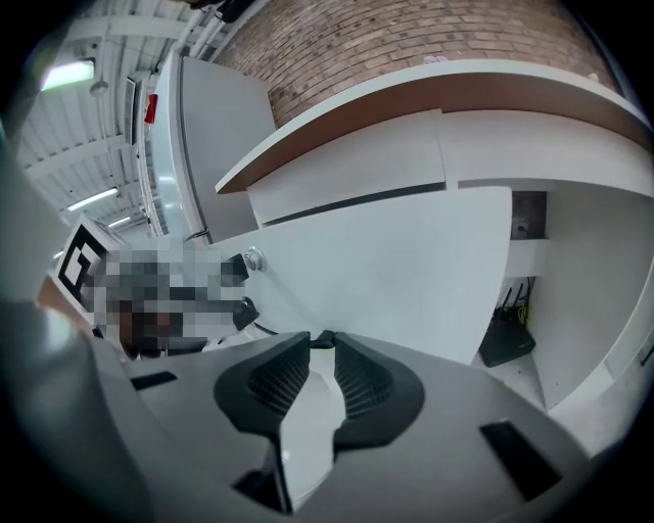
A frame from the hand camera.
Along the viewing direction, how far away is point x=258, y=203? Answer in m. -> Maybe 0.272 m.
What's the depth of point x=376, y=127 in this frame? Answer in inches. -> Depth: 5.3 in.
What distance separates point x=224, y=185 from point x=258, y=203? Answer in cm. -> They're about 7.1 cm apart.
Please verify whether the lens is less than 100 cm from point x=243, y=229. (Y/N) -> Y.
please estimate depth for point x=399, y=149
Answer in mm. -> About 135 mm.
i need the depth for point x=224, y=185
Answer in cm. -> Depth: 21.2 cm.
